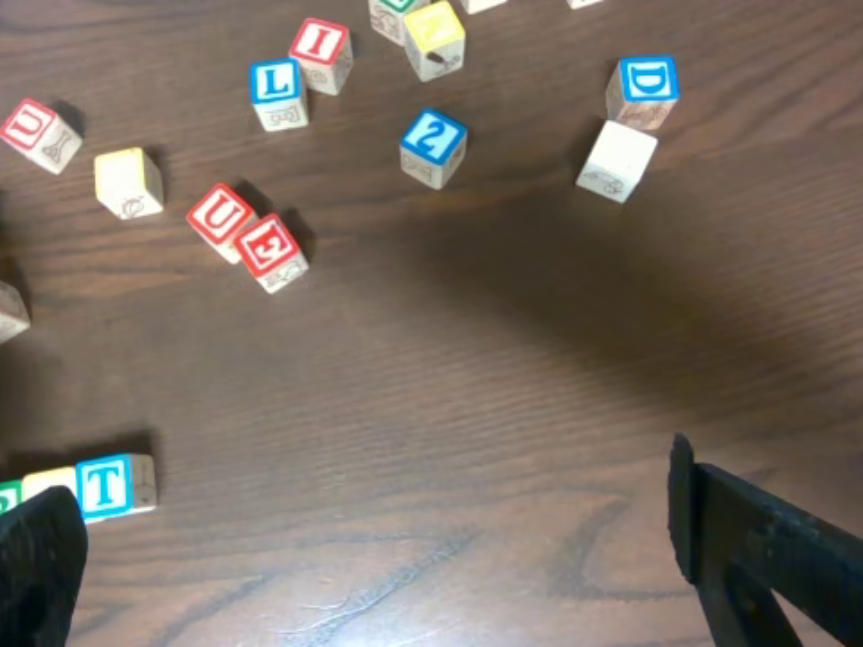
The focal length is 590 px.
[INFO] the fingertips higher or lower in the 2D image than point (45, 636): higher
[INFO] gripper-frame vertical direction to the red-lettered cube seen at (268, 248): down
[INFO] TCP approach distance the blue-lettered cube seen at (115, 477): 17 centimetres
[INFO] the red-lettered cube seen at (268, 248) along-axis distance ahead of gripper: 25 centimetres
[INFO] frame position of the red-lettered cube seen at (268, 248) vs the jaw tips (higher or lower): higher
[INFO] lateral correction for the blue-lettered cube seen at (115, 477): left
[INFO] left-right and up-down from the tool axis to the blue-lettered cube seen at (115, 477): left: 13 centimetres; down: 13 centimetres
